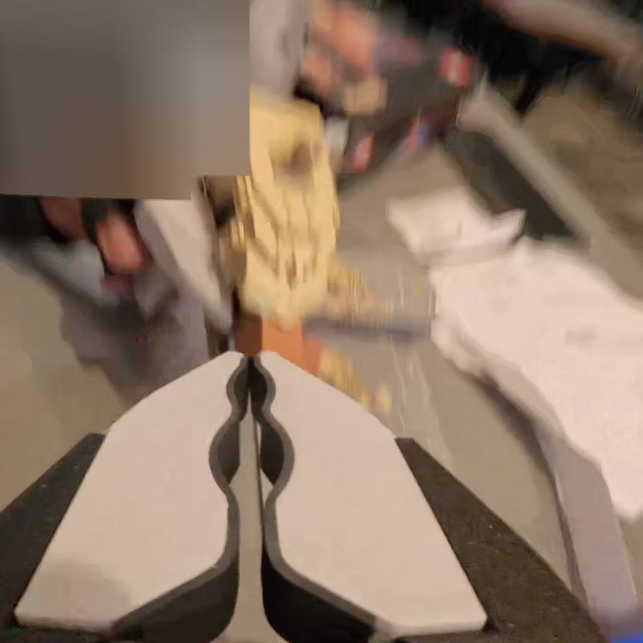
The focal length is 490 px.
(1) Camera distance of the assembly at (285, 238)? Measure in inches. Answer in a sentence.
Solution: The z-distance from the camera to the assembly at (285, 238) is 6.3 inches.
(2) Tell me the distance from the viewpoint to point (195, 231). Measure in inches. Answer in a sentence.
Solution: The depth at point (195, 231) is 7.0 inches.
(3) which is deeper point (302, 25) or point (533, 252)
Answer in a sentence.
Solution: In this photo, of point (302, 25) and point (533, 252), the more distant one is point (533, 252).
(4) How much farther from the camera is point (413, 375) than point (309, 601)? Measure in inches. Answer in a sentence.
Solution: The offset in depth of point (413, 375) relative to point (309, 601) is 11.4 inches.
